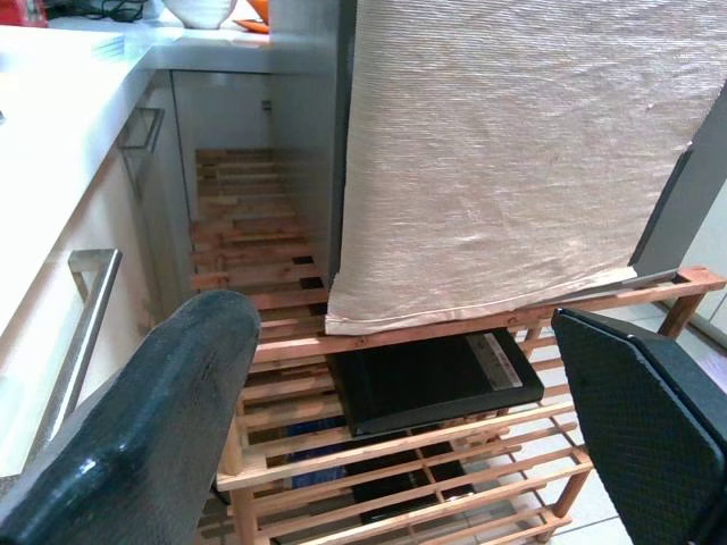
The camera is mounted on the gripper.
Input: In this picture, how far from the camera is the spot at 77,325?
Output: It's roughly 276 mm from the lens.
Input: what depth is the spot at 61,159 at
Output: Roughly 271 mm from the viewpoint.
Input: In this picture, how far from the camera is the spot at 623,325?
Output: The camera is 87 mm from the spot at 623,325.
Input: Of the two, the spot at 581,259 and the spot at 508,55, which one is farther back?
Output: The spot at 581,259 is more distant.
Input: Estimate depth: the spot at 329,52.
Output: Approximately 323 mm.
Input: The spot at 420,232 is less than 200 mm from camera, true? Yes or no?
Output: no
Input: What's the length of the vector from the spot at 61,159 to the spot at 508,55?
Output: Around 289 mm, point to point.
